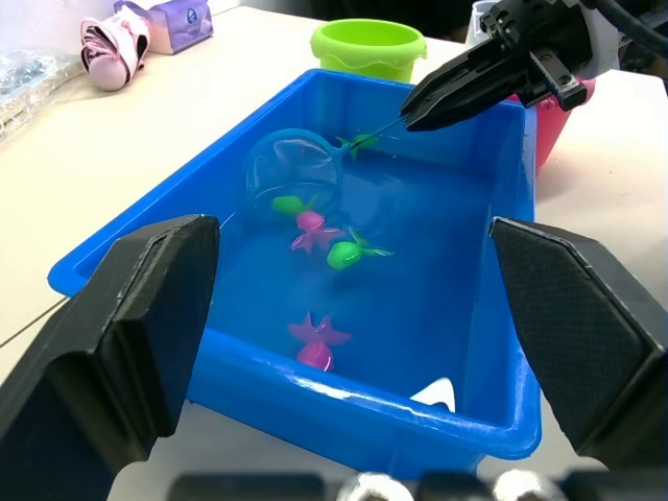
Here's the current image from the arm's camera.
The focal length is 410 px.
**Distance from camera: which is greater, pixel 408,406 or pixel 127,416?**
pixel 408,406

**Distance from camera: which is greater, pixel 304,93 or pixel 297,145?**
pixel 304,93

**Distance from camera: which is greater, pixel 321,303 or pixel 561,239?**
pixel 321,303

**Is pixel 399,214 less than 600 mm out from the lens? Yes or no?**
yes

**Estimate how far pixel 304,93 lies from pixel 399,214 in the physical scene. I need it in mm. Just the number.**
129

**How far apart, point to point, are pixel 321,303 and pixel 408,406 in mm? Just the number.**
115

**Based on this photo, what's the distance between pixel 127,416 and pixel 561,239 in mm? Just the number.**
78

